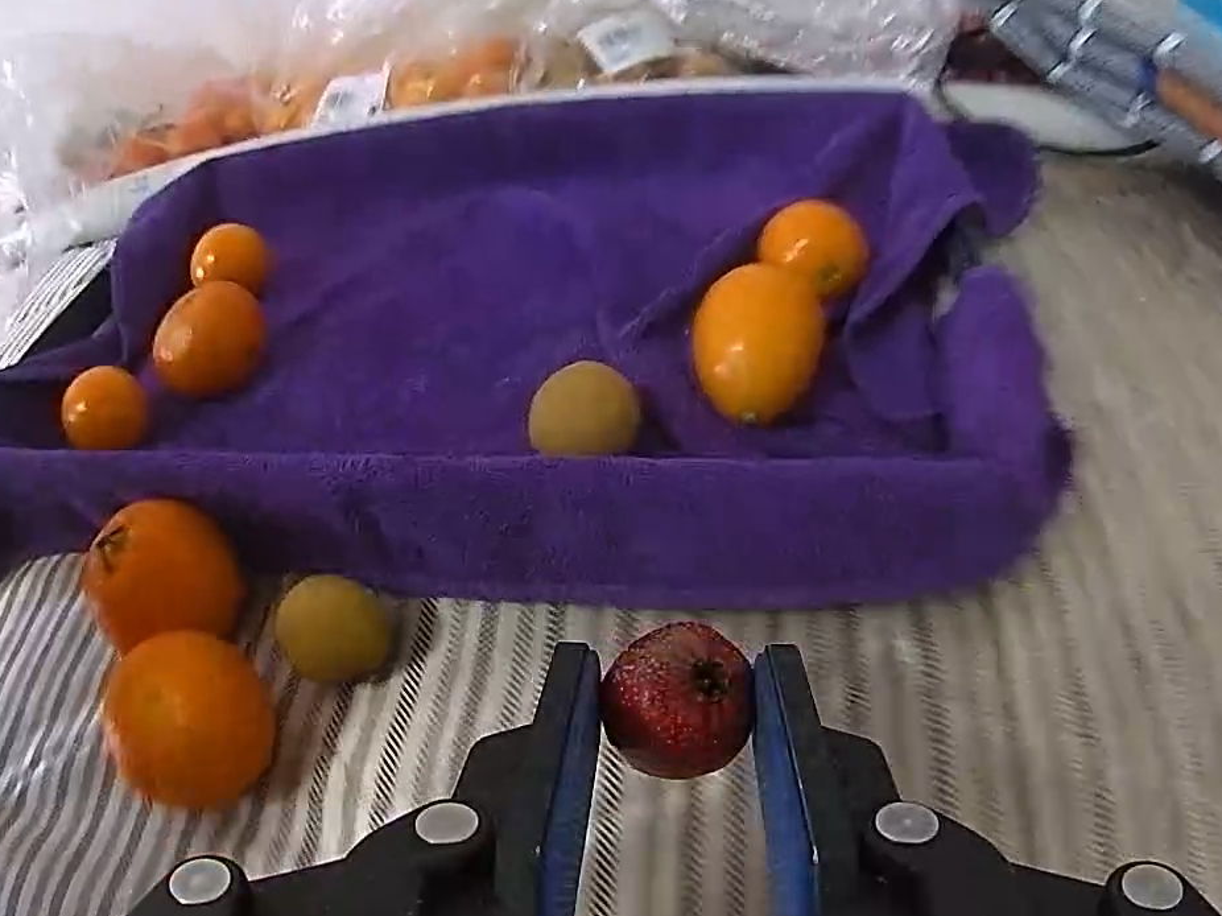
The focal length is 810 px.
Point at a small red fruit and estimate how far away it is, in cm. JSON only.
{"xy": [677, 697], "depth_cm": 10.8}
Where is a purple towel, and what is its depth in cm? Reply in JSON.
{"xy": [502, 251], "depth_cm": 28.3}
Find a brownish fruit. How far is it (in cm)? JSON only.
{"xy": [334, 626], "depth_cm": 16.2}
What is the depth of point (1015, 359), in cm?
17.2
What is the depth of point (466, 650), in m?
0.17
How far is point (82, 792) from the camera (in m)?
0.15
